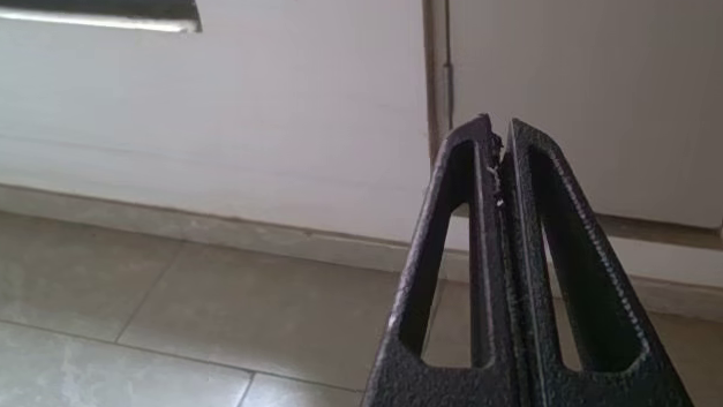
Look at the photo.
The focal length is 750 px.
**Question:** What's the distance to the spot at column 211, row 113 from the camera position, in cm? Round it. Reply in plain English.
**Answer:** Roughly 142 cm from the viewpoint.

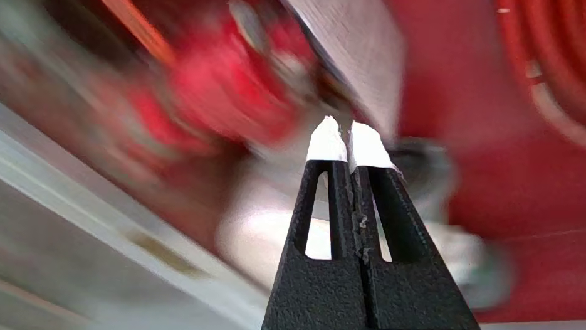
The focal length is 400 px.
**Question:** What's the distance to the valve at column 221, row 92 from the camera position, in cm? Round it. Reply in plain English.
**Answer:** Roughly 30 cm from the viewpoint.

